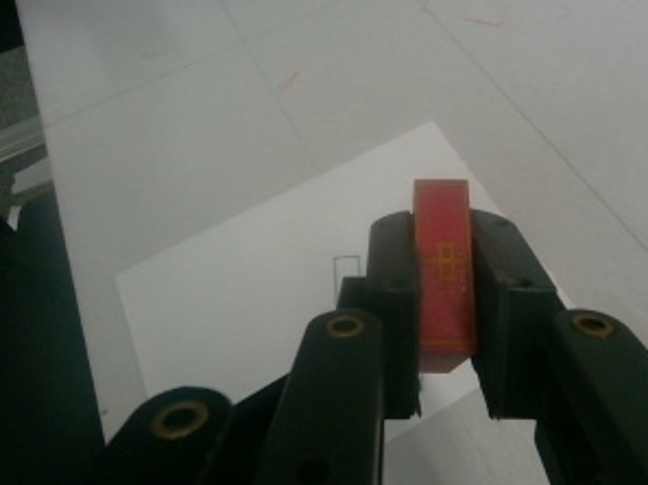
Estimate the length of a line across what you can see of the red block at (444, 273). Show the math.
True size ≈ 4.1 cm
Edge pixels: (440, 179), (449, 371)
Size in the image = √((449 - 440)² + (371 - 179)²) = 192 px
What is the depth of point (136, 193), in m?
0.207
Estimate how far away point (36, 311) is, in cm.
19.9
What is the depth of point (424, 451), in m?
0.150
